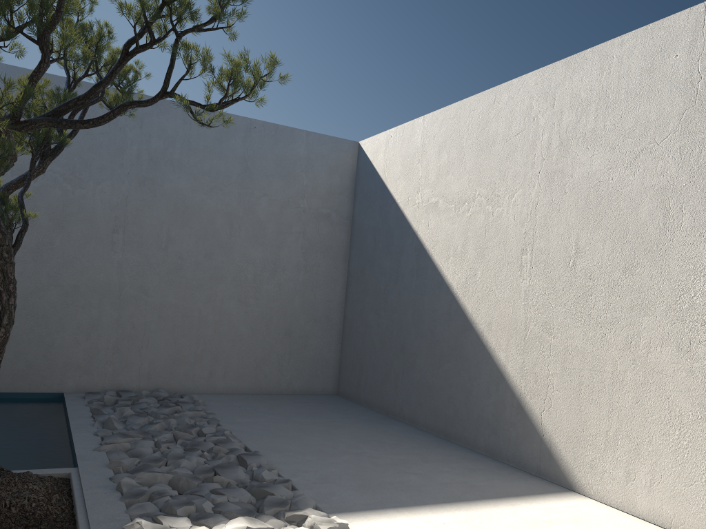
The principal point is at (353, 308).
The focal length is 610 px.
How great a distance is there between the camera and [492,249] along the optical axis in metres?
4.53

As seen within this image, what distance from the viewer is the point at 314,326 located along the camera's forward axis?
21.3 ft

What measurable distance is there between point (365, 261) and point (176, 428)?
273cm

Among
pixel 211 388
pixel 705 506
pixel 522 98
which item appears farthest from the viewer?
pixel 211 388

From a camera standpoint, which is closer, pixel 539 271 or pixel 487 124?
pixel 539 271

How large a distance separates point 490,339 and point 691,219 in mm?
1667

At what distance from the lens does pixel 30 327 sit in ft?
17.3

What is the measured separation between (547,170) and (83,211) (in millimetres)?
3917

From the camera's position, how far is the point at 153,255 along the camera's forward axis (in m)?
5.70

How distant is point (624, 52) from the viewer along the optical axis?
3.61 meters

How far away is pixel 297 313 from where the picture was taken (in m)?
6.39

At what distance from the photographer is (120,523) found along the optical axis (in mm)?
2629

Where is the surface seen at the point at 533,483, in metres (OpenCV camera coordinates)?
(1.13, 1.09, 3.81)

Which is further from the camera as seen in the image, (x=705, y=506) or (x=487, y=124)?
(x=487, y=124)

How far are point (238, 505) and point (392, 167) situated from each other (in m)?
3.89

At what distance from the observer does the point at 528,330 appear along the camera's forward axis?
4145 mm

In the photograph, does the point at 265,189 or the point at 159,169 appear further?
the point at 265,189

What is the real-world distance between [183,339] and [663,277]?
4.22 metres

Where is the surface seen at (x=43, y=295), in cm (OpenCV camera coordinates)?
(-269, -12, 530)

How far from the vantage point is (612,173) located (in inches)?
143

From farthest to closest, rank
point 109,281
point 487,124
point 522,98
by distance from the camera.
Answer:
point 109,281 → point 487,124 → point 522,98

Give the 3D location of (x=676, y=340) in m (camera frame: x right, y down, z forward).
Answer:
(1.69, 0.17, 3.19)

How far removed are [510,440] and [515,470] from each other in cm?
22
